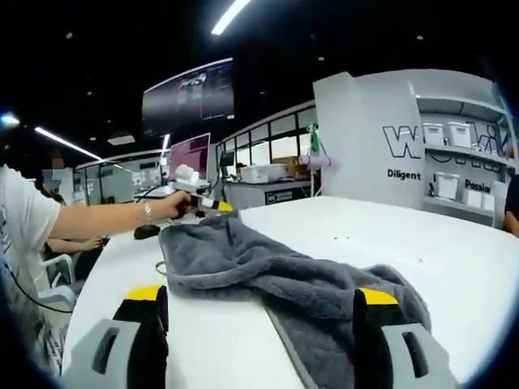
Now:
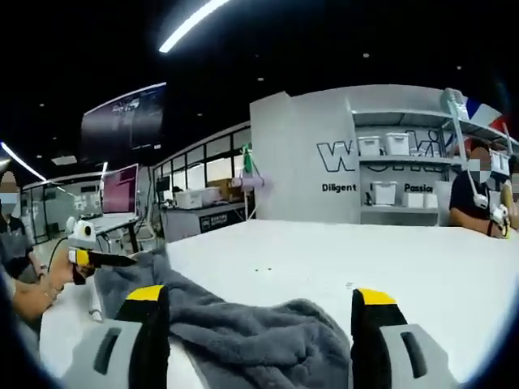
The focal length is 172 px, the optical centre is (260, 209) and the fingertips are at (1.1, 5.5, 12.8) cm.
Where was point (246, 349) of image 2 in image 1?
[345, 302]
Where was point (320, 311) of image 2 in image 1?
[400, 278]
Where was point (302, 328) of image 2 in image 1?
[392, 288]
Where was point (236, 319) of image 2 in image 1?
[333, 272]
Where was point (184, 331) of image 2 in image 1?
[272, 284]
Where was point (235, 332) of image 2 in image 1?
[331, 285]
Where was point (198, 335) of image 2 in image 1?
[289, 287]
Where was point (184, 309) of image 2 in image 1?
[275, 261]
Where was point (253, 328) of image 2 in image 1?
[348, 282]
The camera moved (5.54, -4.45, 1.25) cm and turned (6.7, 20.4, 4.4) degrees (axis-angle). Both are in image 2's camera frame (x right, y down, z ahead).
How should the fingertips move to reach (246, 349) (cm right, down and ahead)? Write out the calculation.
In image 1: (345, 302)
Lens distortion: too large to triangulate
Estimated depth ≈ 13.8 cm
Right of the camera ≈ -1.5 cm
Down from the camera ≈ 15.1 cm
Offset = (right, down, depth) - fingertips = (-1.5, 15.1, 13.8) - (1.1, 5.5, 12.8) = (-2.6, 9.6, 1.0) cm
Between the fingers? no
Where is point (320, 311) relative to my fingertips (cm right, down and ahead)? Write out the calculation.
In image 1: (400, 278)
Lens distortion: too large to triangulate
Estimated depth ≈ 22.5 cm
Right of the camera ≈ 9.5 cm
Down from the camera ≈ 16.3 cm
Offset = (right, down, depth) - fingertips = (9.5, 16.3, 22.5) - (1.1, 5.5, 12.8) = (8.4, 10.8, 9.7) cm
Between the fingers? no
